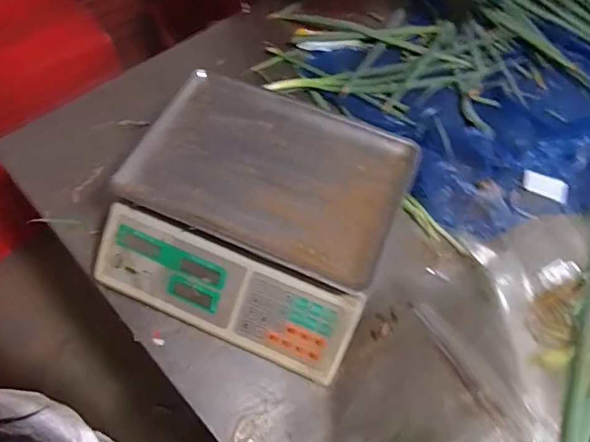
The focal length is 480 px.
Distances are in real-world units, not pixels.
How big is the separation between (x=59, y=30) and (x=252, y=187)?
0.945m

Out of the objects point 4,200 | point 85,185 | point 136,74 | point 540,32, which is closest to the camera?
point 85,185

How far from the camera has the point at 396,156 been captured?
25.34 inches

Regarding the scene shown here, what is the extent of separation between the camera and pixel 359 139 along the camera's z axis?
0.655m

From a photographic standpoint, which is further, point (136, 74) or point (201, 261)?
point (136, 74)

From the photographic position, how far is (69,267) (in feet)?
4.986

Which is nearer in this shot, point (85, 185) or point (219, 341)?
point (219, 341)

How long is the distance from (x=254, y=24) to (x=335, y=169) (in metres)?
0.467

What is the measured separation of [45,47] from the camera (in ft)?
4.030

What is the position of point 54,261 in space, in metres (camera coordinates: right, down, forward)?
(-0.781, 0.131, 1.496)

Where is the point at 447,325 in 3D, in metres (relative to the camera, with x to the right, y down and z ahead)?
(0.203, 0.140, 0.658)

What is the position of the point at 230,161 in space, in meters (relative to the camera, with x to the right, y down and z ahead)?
(-0.085, -0.079, 0.624)

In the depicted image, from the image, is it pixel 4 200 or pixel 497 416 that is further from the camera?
pixel 4 200

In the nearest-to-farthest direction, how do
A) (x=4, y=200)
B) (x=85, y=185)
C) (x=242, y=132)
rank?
(x=242, y=132), (x=85, y=185), (x=4, y=200)

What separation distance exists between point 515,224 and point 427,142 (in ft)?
0.597

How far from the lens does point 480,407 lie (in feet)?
1.984

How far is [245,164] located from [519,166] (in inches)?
17.48

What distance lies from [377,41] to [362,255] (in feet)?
1.794

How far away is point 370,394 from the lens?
1.967ft

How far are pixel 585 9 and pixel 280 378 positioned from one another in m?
0.947

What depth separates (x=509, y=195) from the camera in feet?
2.535

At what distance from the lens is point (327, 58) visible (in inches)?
36.41

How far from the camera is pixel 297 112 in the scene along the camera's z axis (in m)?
0.666
